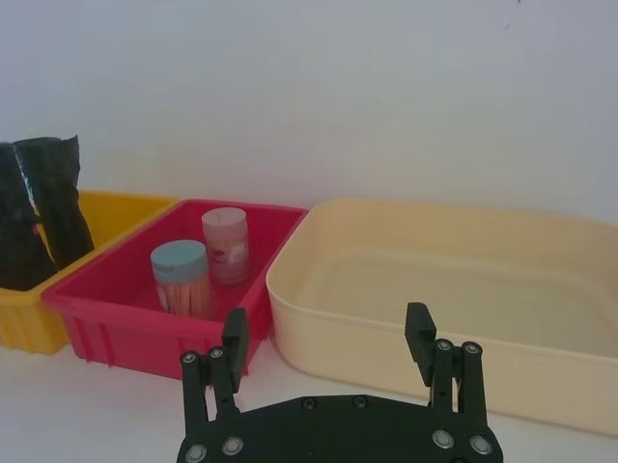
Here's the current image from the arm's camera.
measured distance the surface at <512, 422> to the surface at <341, 449>	0.242 m
measured distance the surface at <456, 133> to the surface at <52, 237>	0.471 m
measured distance the surface at <169, 64> to the surface at <455, 64>	0.373 m
the surface at <455, 64> depth value	0.415 m
the surface at <169, 64>/the surface at <52, 237> closer to camera	the surface at <52, 237>
the surface at <456, 133> range from camera	0.446 m
estimated depth of the surface at <512, 422>	0.275 m
depth order the surface at <341, 449> vs the surface at <188, 100> - farther	the surface at <188, 100>
